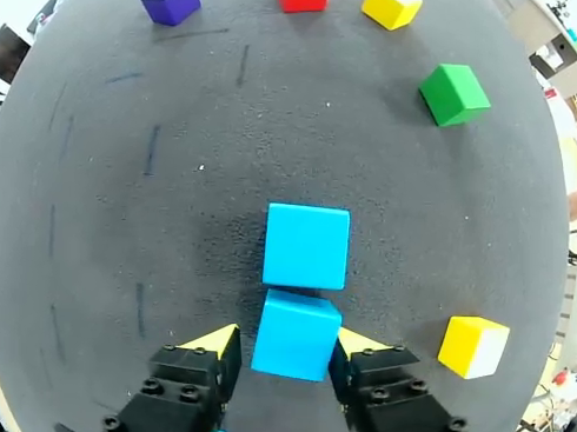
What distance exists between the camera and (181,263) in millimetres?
114

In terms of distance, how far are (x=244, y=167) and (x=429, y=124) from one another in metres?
0.115

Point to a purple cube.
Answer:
[172,0]

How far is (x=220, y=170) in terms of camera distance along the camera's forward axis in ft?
0.394

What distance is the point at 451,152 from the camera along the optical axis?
0.128 meters

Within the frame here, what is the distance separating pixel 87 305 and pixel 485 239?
0.840 feet

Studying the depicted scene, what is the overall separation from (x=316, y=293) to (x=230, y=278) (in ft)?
0.139

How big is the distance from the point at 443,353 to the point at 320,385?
7.7cm

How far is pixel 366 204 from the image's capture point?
0.121 meters

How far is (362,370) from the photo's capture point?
0.210 ft

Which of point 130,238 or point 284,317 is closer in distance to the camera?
point 284,317

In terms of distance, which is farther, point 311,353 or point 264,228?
point 264,228

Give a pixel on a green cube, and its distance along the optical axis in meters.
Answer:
(455, 93), 0.102 meters

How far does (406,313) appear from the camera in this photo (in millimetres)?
116

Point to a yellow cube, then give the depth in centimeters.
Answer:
[472,346], 8.9 centimeters

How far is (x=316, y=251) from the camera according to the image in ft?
0.288

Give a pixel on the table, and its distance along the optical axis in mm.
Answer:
(108, 183), 117 mm

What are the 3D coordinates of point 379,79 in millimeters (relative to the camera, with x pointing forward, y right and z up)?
(131, 57, 86)

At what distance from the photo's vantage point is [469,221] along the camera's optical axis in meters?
0.124

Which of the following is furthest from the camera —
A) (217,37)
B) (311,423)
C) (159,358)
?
(217,37)

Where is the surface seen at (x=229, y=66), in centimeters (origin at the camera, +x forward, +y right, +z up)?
(12.8, -3.5, 9.1)
